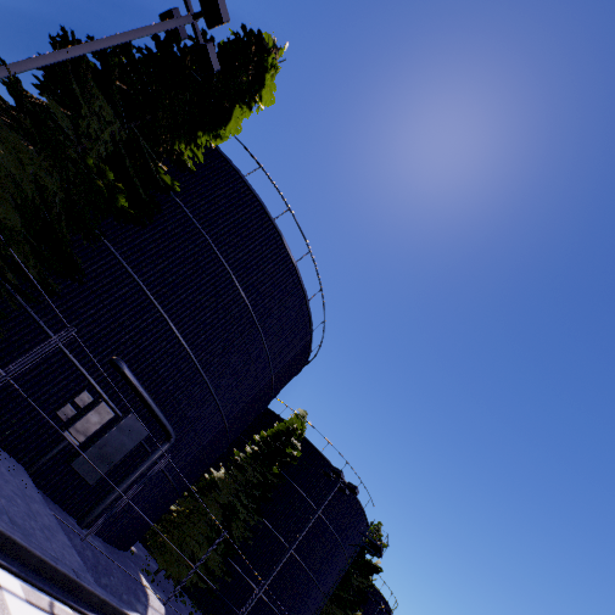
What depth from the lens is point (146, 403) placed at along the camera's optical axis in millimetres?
12341

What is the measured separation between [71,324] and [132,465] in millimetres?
5271

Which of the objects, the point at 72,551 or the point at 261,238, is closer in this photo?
the point at 72,551

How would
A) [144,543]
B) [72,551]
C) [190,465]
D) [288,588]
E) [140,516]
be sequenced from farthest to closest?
[288,588] > [144,543] > [190,465] > [140,516] > [72,551]

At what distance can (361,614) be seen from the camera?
39.2 meters

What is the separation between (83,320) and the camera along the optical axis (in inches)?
456

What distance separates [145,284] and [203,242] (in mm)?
2745

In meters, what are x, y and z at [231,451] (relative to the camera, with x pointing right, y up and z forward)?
(-5.50, -10.42, 27.21)

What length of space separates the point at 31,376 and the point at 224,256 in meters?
7.53

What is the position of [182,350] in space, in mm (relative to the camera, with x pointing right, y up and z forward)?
(-4519, -1548, 13589)

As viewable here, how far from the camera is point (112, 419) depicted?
1196 centimetres

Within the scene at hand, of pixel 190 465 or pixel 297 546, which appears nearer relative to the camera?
pixel 190 465

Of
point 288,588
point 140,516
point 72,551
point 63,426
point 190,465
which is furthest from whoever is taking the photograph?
point 288,588

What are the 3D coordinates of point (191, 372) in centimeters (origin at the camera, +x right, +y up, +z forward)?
(-429, -240, 1397)

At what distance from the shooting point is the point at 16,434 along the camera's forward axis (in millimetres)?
10170

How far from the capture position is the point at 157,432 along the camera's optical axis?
13285 millimetres

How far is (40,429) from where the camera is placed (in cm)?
1057

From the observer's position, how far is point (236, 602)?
22.4 m

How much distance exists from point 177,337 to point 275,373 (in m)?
6.07

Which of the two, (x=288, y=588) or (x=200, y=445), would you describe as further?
(x=288, y=588)

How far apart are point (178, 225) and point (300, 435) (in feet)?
56.6

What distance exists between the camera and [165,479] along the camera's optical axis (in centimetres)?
1436

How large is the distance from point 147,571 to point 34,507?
948 centimetres
